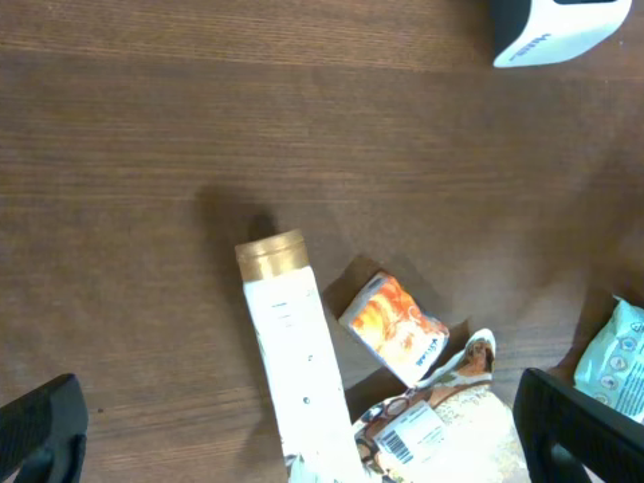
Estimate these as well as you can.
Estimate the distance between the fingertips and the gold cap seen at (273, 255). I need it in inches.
7.5

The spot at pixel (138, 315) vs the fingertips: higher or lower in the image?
higher

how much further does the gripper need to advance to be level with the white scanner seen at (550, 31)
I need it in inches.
11.1

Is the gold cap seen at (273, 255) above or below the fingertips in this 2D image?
above

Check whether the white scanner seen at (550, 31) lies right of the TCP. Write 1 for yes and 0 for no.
1

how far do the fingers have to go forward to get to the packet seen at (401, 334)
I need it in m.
0.191

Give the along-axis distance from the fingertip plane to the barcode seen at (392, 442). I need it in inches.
6.0

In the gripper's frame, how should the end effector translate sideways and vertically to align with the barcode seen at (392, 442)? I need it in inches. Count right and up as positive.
[2.6, -7.9]

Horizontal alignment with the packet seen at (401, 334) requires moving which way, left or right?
right

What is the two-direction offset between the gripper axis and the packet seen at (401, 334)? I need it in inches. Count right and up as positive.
[2.9, -5.2]

